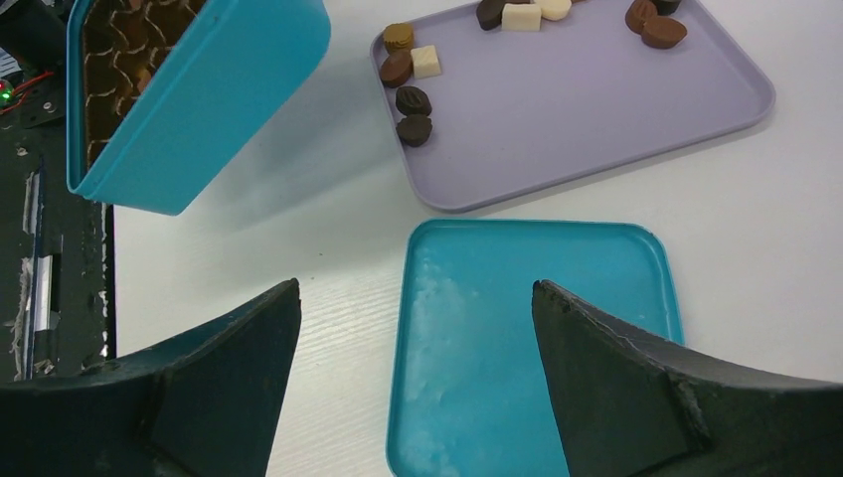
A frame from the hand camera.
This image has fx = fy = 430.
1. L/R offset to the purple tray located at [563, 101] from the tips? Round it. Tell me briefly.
13 cm to the right, more or less.
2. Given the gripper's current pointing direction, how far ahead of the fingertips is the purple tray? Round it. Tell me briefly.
Estimated 25 cm.
